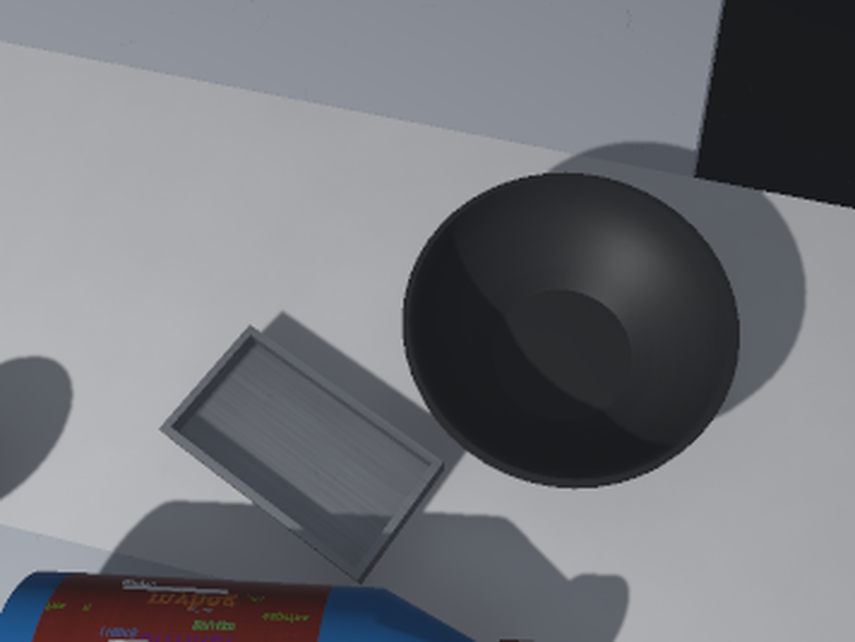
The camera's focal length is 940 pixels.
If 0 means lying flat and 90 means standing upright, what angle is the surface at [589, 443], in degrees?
36°.
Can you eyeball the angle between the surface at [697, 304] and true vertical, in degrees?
35°.
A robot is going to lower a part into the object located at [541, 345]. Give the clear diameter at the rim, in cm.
14 centimeters.
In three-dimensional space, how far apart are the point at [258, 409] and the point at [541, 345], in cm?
14 centimeters.
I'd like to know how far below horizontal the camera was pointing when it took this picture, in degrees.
68°.
